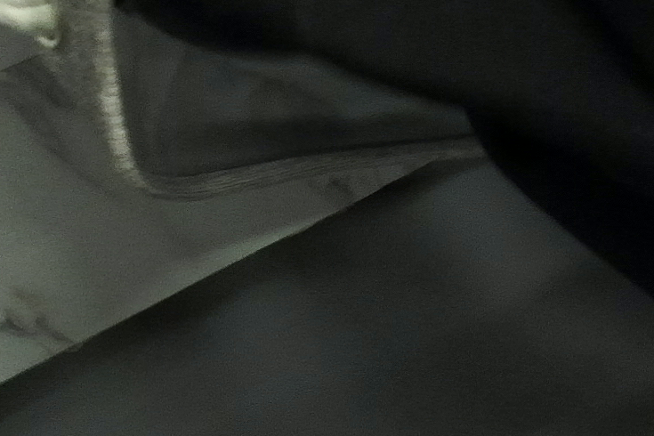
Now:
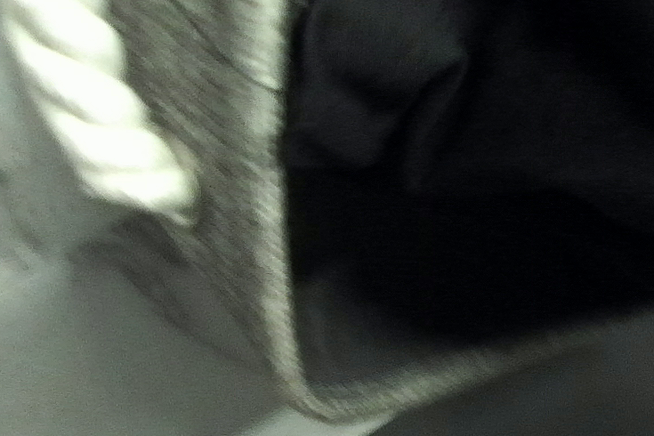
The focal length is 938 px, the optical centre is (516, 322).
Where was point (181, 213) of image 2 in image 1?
[46, 37]
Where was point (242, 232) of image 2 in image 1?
[87, 48]
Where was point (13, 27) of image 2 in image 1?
out of view
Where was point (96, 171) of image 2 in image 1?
out of view
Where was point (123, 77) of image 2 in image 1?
out of view
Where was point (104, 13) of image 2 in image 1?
out of view
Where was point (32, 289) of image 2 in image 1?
out of view
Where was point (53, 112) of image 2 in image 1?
out of view
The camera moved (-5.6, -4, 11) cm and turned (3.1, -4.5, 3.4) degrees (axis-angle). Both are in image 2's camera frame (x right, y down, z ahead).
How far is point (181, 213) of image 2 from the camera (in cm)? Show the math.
Same point in image 1: (46, 37)
Lens distortion: small
Without the rotation = (46, 37) rotated by (-3.1, 4.5, -3.4) degrees = (127, 125)
Disparity in y = 125 - 213 = -88 px
Pixels from centre = 125 - 322 = -197 px
Depth = (focal length * move down - pixels from centre * move ahead) / disparity = (938 * (-4) - (-197) * 11) / (-88) = (-3752 - (-2167)) / (-88) = -1585 / (-88) = 18.0 cm
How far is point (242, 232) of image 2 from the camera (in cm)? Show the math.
Same point in image 1: (87, 48)
Lens distortion: small
Without the rotation = (87, 48) rotated by (-3.1, 4.5, -3.4) degrees = (165, 133)
Disparity in y = 133 - 232 = -99 px
Pixels from centre = 133 - 322 = -189 px
Depth = (focal length * move down - pixels from centre * move ahead) / disparity = (938 * (-4) - (-189) * 11) / (-99) = (-3752 - (-2079)) / (-99) = -1673 / (-99) = 16.9 cm
